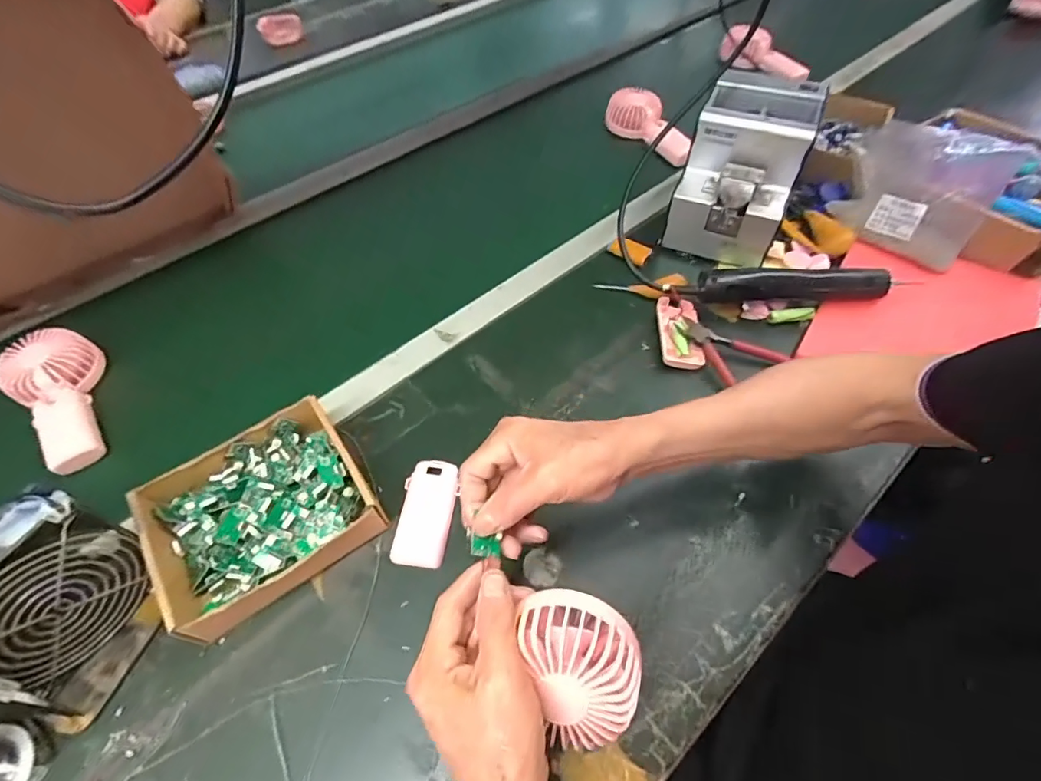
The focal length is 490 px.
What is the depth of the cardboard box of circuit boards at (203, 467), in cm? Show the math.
Edges: (152, 590), (365, 476)
Real size ≈ 20.9 cm
Size in the image = √((365 − 152)² + (590 − 476)²) = 242 px
Depth = focal length × real size ÷ size in the image = 490 × 20.9 ÷ 242 = 42.3 cm
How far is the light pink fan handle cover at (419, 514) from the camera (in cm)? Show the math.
Edges: (438, 460), (413, 567)
Real size ≈ 9.9 cm
Size in the image = √((438 − 413)² + (567 − 460)²) = 110 px
Depth = focal length × real size ÷ size in the image = 490 × 9.9 ÷ 110 = 44.1 cm
